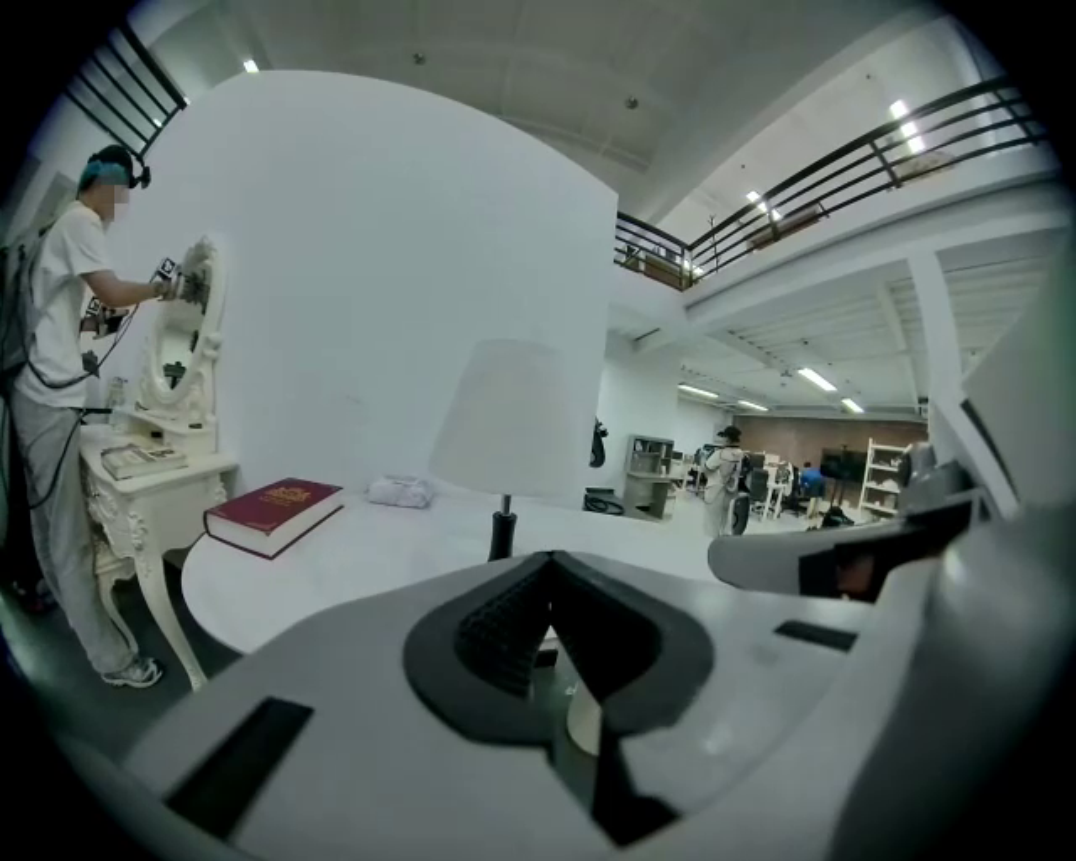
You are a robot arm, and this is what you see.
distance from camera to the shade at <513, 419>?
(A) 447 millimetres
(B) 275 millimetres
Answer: B
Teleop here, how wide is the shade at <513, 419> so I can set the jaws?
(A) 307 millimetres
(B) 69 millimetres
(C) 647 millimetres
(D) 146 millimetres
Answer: D
